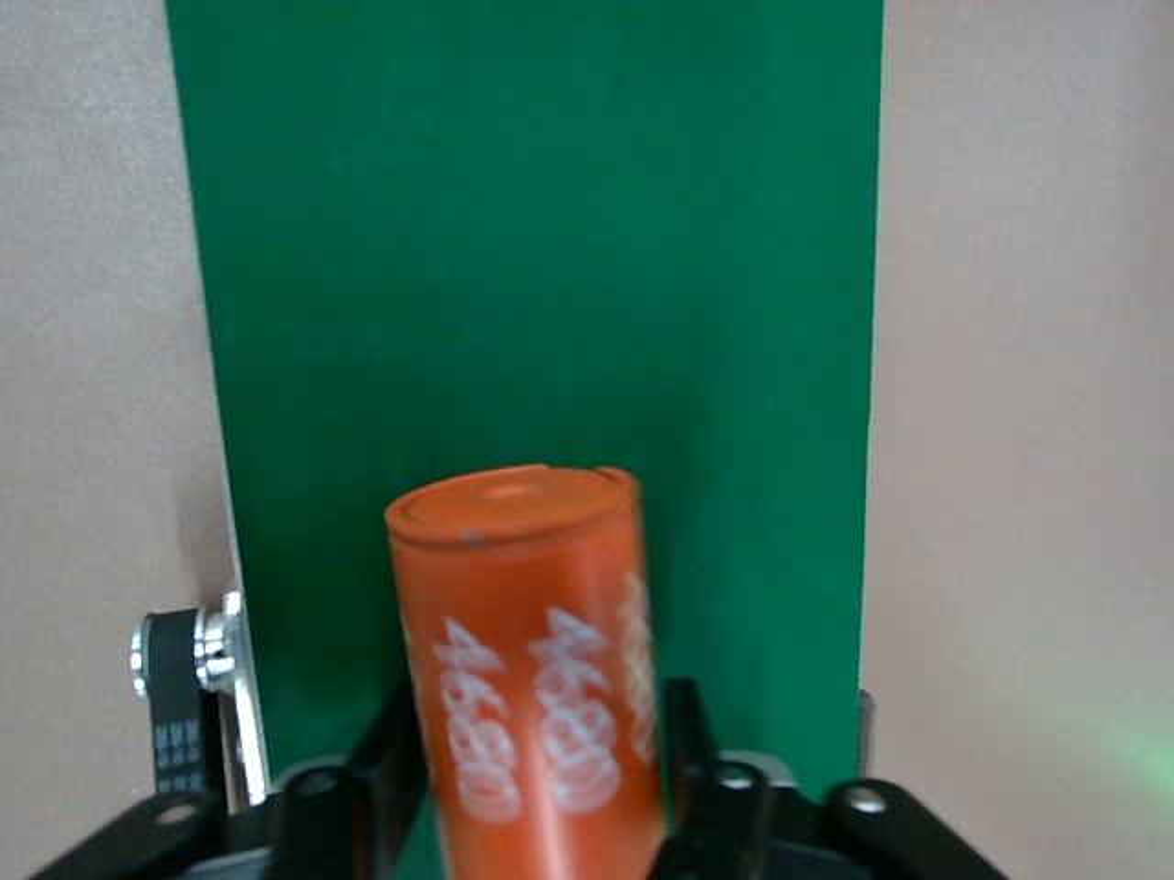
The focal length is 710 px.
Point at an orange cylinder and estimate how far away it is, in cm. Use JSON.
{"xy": [520, 560], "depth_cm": 10.9}
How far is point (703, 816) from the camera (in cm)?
10.2
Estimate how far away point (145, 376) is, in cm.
18.5
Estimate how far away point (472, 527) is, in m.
0.112
